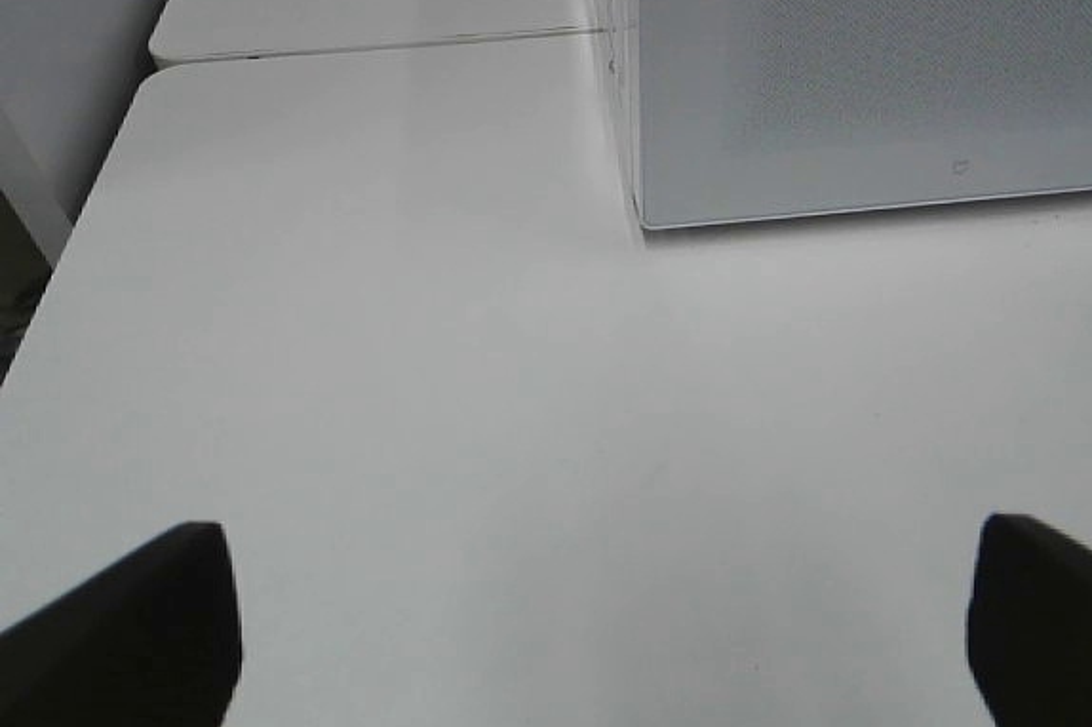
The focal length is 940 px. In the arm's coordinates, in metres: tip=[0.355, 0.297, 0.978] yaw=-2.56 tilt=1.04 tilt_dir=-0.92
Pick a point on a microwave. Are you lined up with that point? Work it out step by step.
Microwave: pixel (796, 69)
Spot straight below the gripper: below the picture
Gap right in the picture ≈ 0.077 m
Gap up in the picture ≈ 0.331 m
Picture right, in the arm's axes = (cos(yaw), sin(yaw)) = (cos(-2.56), sin(-2.56)) = (-0.836, -0.549)
Picture up, in the arm's axes = (-sin(yaw), cos(yaw)) = (0.549, -0.836)
Move = gap right × picture right + gap up × picture up = 0.077 × (-0.836, -0.549) + 0.331 × (0.549, -0.836) = (0.117, -0.319) m
Target = tip + move = (0.355, 0.297) + (0.117, -0.319) = (0.472, -0.022) m
Length of the move = √(0.117² + (-0.319)²) = 0.340 m
Lined up (within 0.02 m)? 0.340 ≥ 0.02, so no
